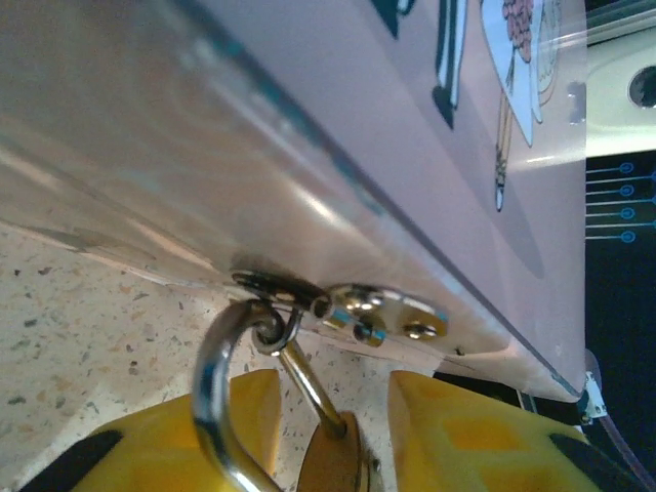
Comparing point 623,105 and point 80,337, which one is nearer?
point 80,337

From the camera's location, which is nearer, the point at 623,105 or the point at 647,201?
the point at 623,105

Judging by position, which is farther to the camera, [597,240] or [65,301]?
[597,240]

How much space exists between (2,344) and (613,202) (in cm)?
75.2

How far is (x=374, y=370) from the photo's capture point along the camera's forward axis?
0.628 feet

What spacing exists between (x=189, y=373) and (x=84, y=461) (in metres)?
0.06

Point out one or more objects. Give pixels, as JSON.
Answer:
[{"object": "padlock", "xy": [334, 462]}]

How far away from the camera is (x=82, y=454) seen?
5.8 centimetres

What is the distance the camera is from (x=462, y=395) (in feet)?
0.25

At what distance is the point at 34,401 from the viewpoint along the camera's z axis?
0.09 meters

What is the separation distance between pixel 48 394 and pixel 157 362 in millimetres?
25

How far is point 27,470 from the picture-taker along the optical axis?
8.4cm

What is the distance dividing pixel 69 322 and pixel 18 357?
0.036ft

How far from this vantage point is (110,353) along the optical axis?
3.82 inches

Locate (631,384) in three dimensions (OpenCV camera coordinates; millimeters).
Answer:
(433, 199, 563)

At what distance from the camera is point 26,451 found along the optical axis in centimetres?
8.3

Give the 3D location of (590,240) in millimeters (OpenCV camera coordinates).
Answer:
(419, -8, 629)

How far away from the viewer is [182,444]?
0.06 metres
